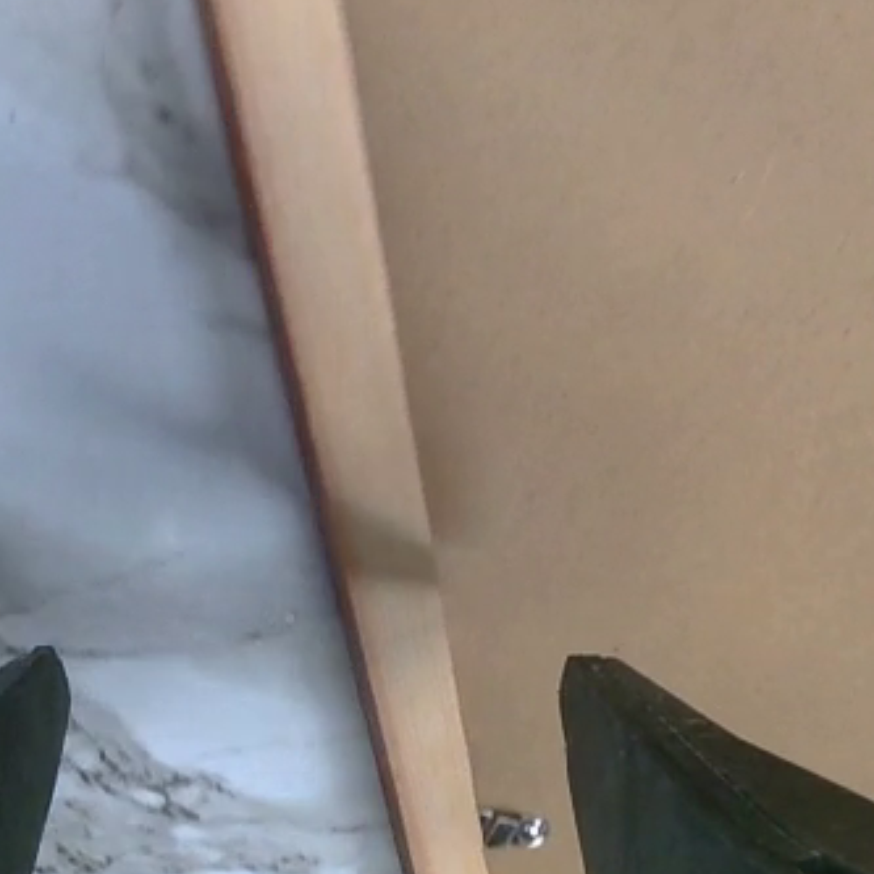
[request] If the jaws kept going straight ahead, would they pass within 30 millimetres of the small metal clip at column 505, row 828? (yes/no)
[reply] No.
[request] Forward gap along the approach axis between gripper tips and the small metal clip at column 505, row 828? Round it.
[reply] 1 centimetre.
